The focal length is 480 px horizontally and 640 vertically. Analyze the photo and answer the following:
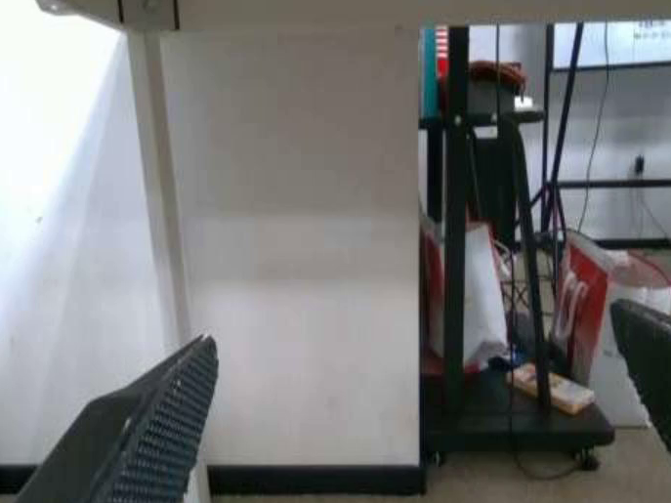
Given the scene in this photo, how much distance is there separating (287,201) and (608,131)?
2.519m

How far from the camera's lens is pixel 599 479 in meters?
0.937

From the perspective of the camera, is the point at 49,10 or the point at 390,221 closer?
the point at 49,10

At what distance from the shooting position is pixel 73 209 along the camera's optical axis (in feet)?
2.990

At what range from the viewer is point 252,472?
0.950 m

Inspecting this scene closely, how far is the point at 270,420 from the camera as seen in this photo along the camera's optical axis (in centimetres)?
93.9

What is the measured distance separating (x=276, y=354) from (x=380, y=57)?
0.447m

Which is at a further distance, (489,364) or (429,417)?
(489,364)

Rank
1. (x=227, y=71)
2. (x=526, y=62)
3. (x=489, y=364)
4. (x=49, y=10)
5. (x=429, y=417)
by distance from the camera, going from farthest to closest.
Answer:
(x=526, y=62)
(x=489, y=364)
(x=429, y=417)
(x=227, y=71)
(x=49, y=10)

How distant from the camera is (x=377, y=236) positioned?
86.9 centimetres

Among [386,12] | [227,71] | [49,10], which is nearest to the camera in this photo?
[49,10]

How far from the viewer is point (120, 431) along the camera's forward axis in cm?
8.0

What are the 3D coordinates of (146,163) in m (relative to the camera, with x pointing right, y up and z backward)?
(-0.290, 0.100, -0.769)

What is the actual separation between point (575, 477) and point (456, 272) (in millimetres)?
408

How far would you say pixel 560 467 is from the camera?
0.978 metres

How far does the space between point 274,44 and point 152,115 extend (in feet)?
0.722

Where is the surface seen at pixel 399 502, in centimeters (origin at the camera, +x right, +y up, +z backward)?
(12.7, -37.3, -91.3)

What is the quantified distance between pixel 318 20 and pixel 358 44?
135 mm

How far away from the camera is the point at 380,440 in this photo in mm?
926

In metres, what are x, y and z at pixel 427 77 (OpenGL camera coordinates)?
(0.187, 0.262, -0.977)

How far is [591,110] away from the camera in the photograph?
2.690 m

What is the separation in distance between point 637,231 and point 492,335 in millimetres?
2181

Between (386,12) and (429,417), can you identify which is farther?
(429,417)
